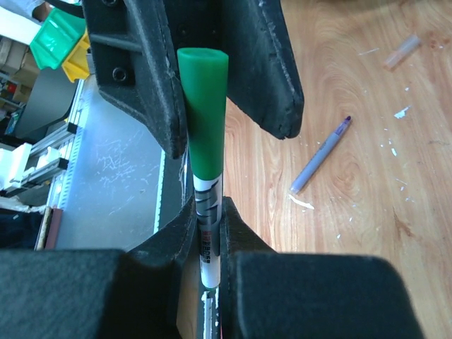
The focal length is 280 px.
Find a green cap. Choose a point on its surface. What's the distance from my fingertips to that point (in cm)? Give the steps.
Where the fingertips would meet: at (212, 204), depth ≈ 14.9 cm
Green cap: at (203, 66), depth ≈ 6.8 cm
Forward = object depth − fingertip depth = 6.8 − 14.9 = -8.1 cm
Right of the fingertips ≈ 0.1 cm
Down from the fingertips ≈ -4.5 cm
Total distance = √(forward² + right² + down²) = √((-8.1)² + 0.1² + (-4.5)²) = 9.3 cm
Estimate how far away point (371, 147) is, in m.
0.286
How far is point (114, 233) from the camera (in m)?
0.502
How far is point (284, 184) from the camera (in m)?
0.332
